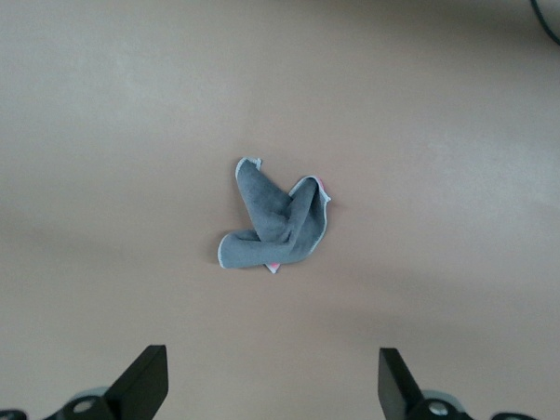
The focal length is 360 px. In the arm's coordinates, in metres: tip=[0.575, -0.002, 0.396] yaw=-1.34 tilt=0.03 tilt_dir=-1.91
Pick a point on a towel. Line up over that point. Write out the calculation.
Towel: pixel (288, 220)
Going straight down, the gripper lands at: (283, 235)
Error right in the image ≈ 0.009 m
Error up in the image ≈ 0.020 m
Image right, in the arm's axes = (cos(yaw), sin(yaw)) = (cos(-1.34), sin(-1.34)) = (0.229, -0.973)
Image up, in the arm's axes = (-sin(yaw), cos(yaw)) = (0.973, 0.229)
Move = error right × image right + error up × image up = 0.009 × (0.229, -0.973) + 0.020 × (0.973, 0.229) = (0.022, -0.004) m
Goal = tip + move = (0.575, -0.002) + (0.022, -0.004) = (0.597, -0.006) m
Distance to move = √(0.022² + (-0.004)²) = 0.022 m
Lined up before the move (within 0.02 m)? 0.022 ≥ 0.02, so no
